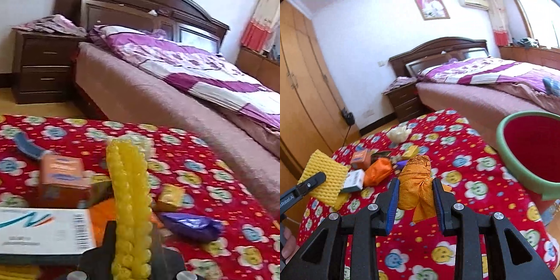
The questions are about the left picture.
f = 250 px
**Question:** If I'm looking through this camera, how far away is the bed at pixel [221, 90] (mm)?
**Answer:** About 1151 millimetres

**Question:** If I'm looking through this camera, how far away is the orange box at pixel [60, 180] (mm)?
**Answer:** About 241 millimetres

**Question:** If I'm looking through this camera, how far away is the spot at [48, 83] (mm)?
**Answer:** About 1682 millimetres

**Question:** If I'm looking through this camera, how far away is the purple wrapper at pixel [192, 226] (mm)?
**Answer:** About 265 millimetres

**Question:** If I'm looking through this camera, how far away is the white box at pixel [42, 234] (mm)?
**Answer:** About 190 millimetres

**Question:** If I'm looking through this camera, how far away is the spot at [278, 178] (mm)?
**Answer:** About 731 millimetres

